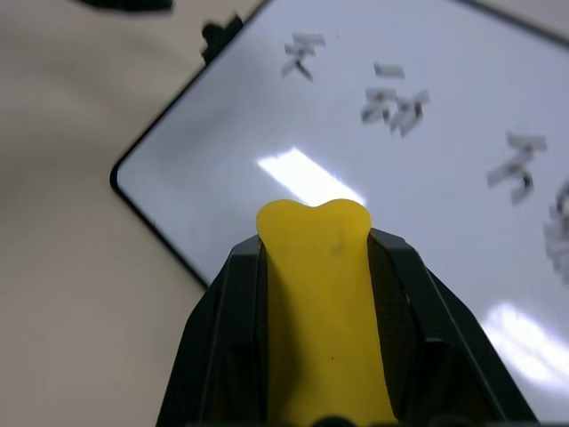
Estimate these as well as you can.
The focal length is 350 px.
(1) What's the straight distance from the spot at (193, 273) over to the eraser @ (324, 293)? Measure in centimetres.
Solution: 9.5 cm
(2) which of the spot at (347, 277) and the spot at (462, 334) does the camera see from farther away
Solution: the spot at (347, 277)
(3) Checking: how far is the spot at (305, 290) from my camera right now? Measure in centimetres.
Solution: 8.9 cm
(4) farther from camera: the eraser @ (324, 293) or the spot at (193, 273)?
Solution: the spot at (193, 273)
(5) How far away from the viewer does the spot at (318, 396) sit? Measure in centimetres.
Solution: 7.8 cm
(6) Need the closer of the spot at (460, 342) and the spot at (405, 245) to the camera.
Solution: the spot at (460, 342)
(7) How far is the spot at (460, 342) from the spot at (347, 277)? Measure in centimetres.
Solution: 3.4 cm
